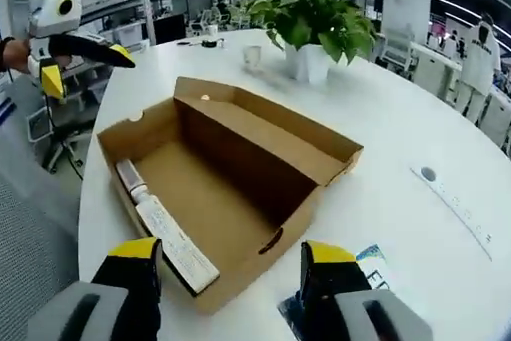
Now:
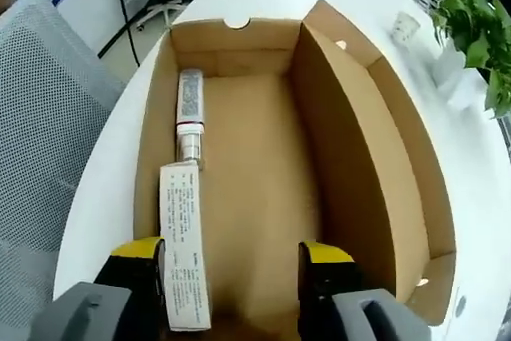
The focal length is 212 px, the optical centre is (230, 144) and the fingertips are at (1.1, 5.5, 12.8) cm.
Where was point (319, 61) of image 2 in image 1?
[193, 112]
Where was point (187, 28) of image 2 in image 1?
[108, 133]
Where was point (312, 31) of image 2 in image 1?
[182, 99]
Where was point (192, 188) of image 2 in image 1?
[158, 206]
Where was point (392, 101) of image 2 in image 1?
[257, 109]
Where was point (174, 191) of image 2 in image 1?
[149, 212]
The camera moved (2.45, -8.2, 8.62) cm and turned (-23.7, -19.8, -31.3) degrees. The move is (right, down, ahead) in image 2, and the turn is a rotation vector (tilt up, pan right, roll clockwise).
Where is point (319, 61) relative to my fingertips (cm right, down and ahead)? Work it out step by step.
In image 1: (193, 112)
Lens distortion: too large to triangulate
Depth ≈ 18.5 cm
Right of the camera ≈ 8.8 cm
Down from the camera ≈ -8.3 cm
From the fingertips = (right, down, depth) - fingertips = (8.8, -8.3, 18.5) - (1.1, 5.5, 12.8) = (7.7, -13.8, 5.7) cm
Between the fingers? no
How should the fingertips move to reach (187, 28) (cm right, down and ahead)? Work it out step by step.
In image 1: (108, 133)
Lens distortion: too large to triangulate
Depth ≈ 20.2 cm
Right of the camera ≈ -4.7 cm
Down from the camera ≈ -12.7 cm
From the fingertips = (right, down, depth) - fingertips = (-4.7, -12.7, 20.2) - (1.1, 5.5, 12.8) = (-5.8, -18.2, 7.4) cm
Between the fingers? no
